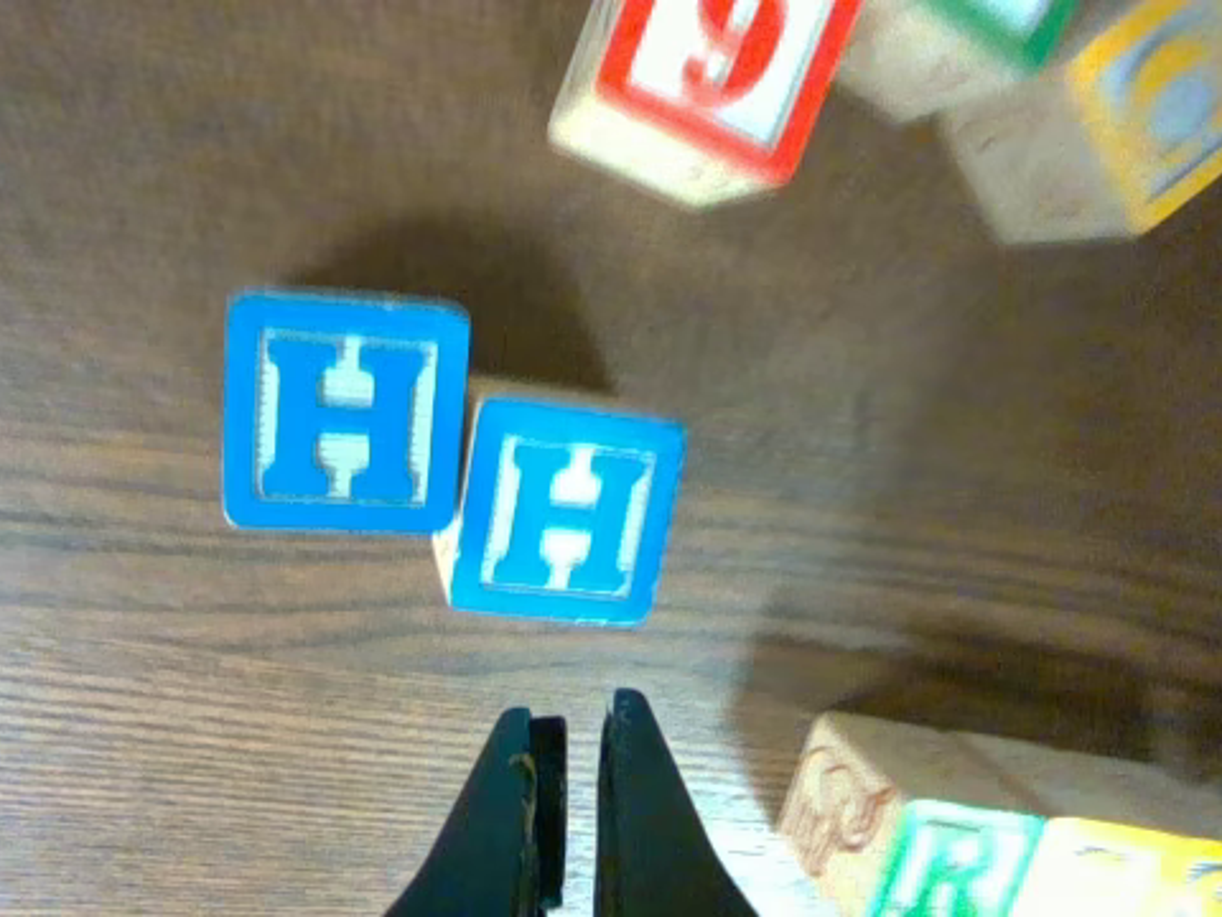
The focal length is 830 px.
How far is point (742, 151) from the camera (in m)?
0.11
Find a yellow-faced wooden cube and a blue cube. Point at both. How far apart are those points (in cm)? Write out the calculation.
Yellow-faced wooden cube: pixel (1090, 149), depth ≈ 12.6 cm
Blue cube: pixel (342, 398), depth ≈ 10.9 cm
Gap in the image plane ≈ 11.7 cm
Depth gap = 12.6 - 10.9 = 1.7 cm
Distance = √(gap in the image plane² + depth gap²) = √(11.7² + 1.7²) = 11.8 cm
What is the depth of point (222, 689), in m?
0.14
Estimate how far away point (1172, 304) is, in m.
0.17
